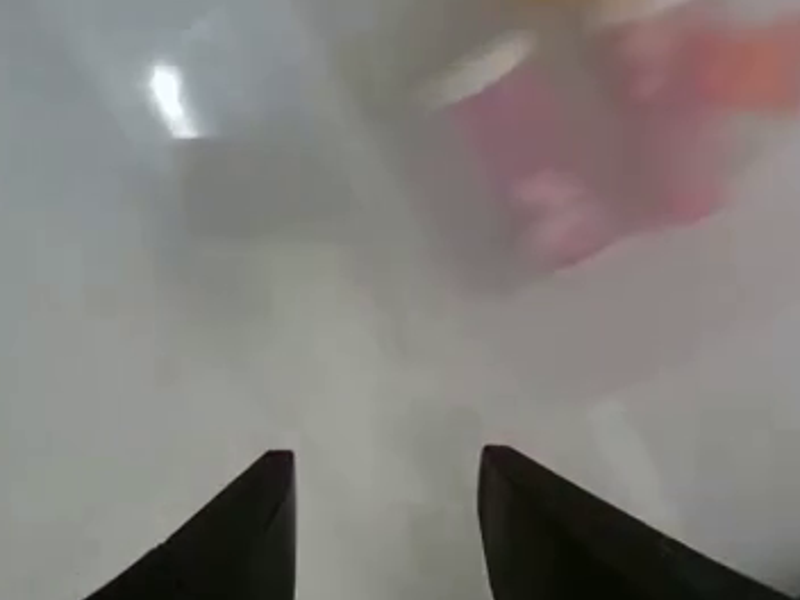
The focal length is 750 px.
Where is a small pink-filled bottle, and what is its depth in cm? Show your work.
Location: (496, 94)
Edge pixels: (477, 53), (582, 257)
Apparent size = √((582 − 477)² + (257 − 53)²) = 229 px
True size ≈ 6.8 cm
Distance = focal length × true size ÷ apparent size = 750 × 6.8 ÷ 229 = 22.3 cm
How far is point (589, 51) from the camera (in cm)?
20.7
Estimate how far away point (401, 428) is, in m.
0.25
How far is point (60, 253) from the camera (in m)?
0.23
